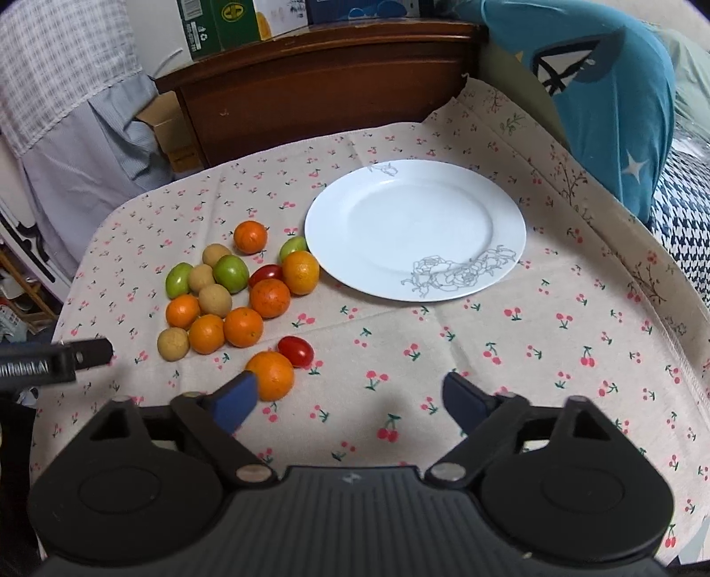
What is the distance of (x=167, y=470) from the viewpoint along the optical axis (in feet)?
0.167

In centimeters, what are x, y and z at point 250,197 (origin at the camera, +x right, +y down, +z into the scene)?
(-12.1, -12.2, 37.4)

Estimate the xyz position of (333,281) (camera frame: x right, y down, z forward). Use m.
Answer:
(-0.015, -0.014, 0.274)

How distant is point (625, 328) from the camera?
20.1 centimetres

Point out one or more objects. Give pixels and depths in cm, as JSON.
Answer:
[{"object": "red tomato", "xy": [296, 350], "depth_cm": 21.9}, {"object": "white plate", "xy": [506, 231], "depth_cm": 27.3}, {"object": "cloth", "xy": [532, 355], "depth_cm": 20.7}]

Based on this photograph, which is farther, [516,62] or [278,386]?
[516,62]

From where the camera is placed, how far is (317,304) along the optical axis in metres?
0.262

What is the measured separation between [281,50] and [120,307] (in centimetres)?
38.4

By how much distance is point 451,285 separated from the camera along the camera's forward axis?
0.241 m

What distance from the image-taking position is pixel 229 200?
1.237 ft

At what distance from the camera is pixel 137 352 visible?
253 mm

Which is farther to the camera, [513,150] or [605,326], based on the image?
[513,150]

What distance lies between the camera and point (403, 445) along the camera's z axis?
182mm

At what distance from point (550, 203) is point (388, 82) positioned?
0.963 ft

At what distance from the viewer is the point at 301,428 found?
19.8 centimetres

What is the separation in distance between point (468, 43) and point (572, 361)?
0.440 metres

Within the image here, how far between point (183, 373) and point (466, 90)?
1.621 feet

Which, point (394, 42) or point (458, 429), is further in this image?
point (394, 42)
